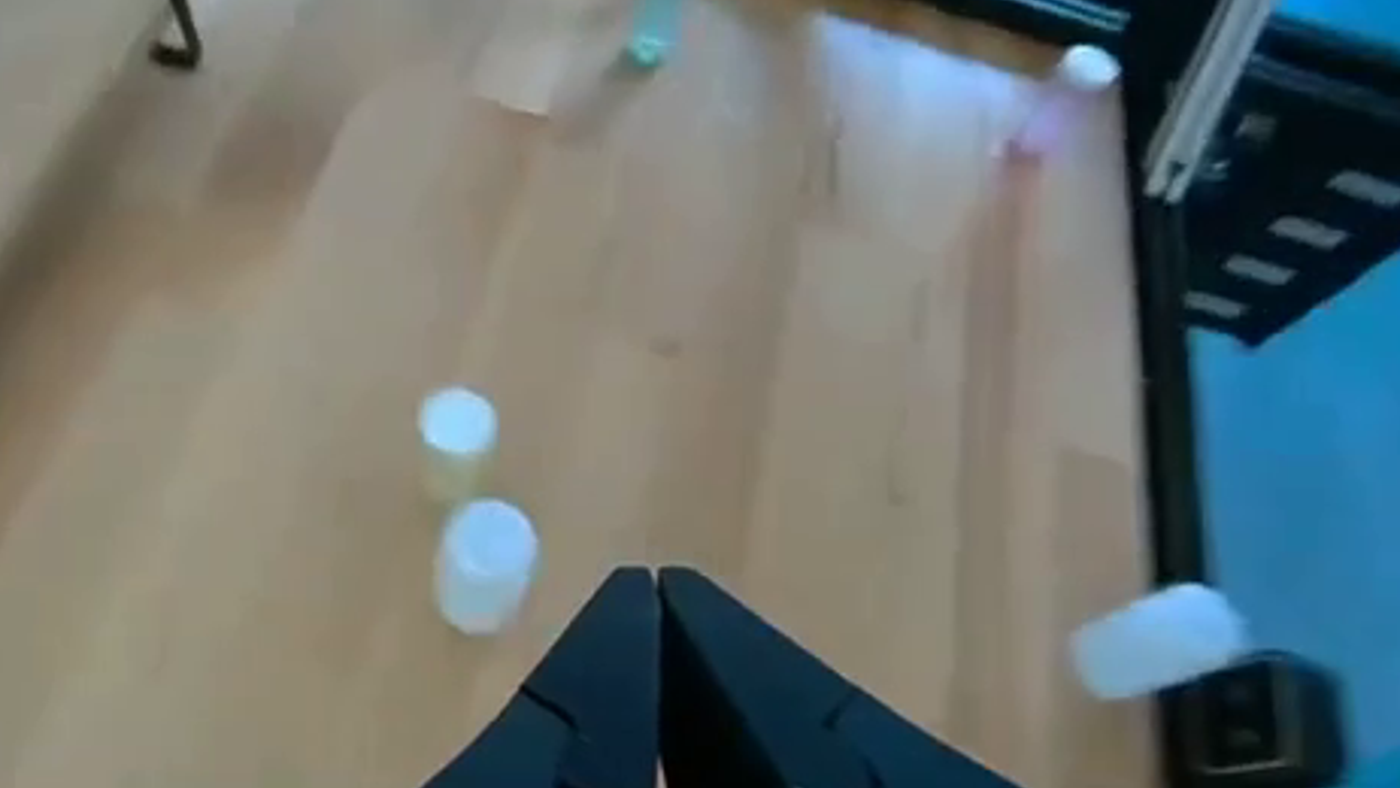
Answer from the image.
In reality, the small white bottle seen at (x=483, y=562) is 1.3 in wide.
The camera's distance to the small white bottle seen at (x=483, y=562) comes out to 13.0 in.
